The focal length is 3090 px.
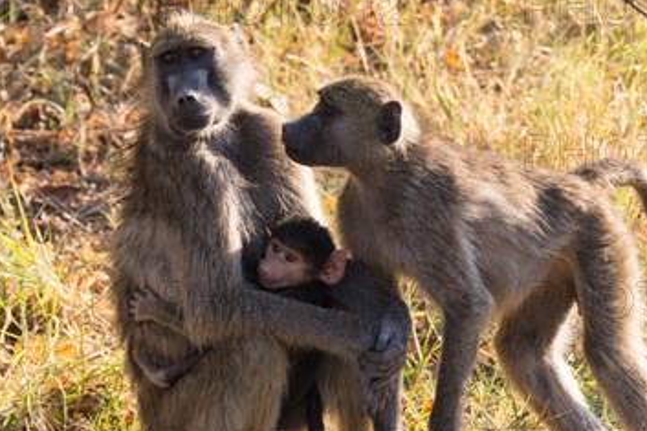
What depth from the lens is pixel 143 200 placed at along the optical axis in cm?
878

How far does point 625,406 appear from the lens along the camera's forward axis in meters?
8.62

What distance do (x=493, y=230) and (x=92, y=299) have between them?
345 centimetres

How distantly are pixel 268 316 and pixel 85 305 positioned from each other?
348cm

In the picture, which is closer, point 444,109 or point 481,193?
point 481,193

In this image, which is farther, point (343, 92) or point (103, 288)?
point (103, 288)

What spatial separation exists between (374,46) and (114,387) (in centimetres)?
383

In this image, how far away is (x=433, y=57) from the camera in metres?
13.8

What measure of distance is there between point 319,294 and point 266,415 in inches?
21.7

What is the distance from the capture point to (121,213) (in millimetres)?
8987

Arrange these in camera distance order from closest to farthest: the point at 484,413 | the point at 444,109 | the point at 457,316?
the point at 457,316, the point at 484,413, the point at 444,109

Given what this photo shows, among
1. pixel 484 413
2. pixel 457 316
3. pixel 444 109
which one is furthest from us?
pixel 444 109

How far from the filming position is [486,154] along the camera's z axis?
30.2 ft

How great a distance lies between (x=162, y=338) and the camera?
29.0 feet

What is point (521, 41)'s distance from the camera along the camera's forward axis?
14.3m

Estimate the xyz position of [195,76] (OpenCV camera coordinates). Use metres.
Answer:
(-0.36, -0.40, 8.77)

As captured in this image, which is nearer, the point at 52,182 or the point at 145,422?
the point at 145,422

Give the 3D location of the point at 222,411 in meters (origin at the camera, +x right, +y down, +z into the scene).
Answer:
(-0.27, 0.53, 8.39)

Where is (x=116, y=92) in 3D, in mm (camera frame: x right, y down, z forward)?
(-964, -571, 14393)

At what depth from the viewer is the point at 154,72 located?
888 centimetres

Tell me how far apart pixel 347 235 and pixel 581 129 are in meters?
3.73

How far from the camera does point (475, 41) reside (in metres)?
14.6

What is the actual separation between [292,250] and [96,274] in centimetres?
392
